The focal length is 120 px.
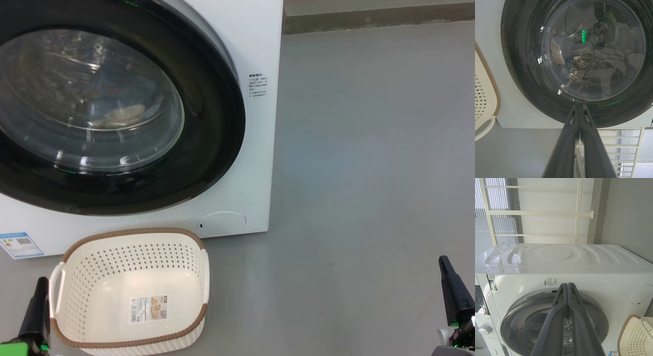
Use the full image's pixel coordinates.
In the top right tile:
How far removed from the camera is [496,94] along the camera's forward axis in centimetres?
42.9

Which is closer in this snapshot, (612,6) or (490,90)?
(612,6)

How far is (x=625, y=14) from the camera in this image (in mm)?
272

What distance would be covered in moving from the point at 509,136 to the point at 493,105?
315mm

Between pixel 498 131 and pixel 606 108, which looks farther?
pixel 498 131

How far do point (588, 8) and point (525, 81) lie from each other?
0.874 ft

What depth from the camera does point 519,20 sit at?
29.7cm

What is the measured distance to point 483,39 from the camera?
14.91 inches

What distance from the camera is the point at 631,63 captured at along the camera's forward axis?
0.318 meters

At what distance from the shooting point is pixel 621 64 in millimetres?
334

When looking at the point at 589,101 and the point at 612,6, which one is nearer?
the point at 612,6

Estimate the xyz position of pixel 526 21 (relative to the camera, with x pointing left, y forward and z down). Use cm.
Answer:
(9.1, 29.9, -16.2)

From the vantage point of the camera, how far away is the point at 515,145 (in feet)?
2.367

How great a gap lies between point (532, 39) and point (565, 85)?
0.554 ft

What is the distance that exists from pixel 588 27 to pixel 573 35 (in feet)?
0.150

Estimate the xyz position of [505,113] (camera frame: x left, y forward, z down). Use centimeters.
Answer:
(23.5, 52.8, 9.8)

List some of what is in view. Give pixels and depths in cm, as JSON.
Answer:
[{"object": "door", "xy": [523, 62], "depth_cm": 34.9}]

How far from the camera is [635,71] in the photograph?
0.315 meters
